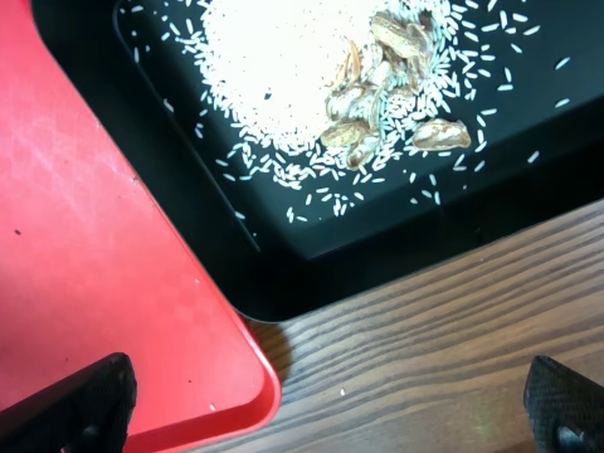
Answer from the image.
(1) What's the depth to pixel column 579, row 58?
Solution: Roughly 0.172 metres.
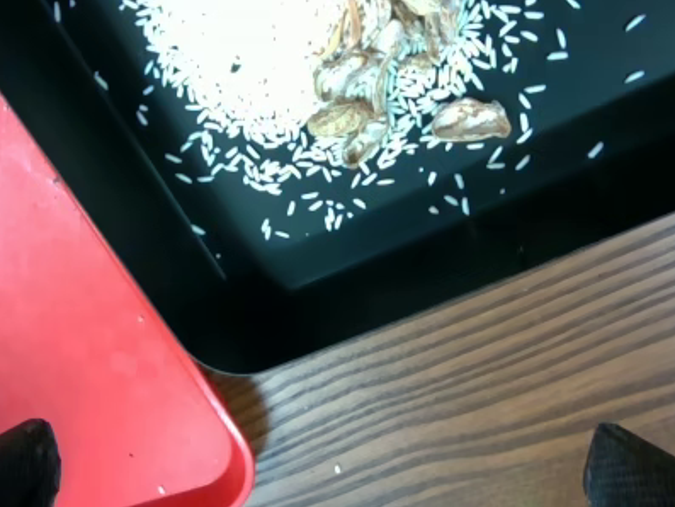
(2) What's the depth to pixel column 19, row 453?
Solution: Roughly 0.082 metres.
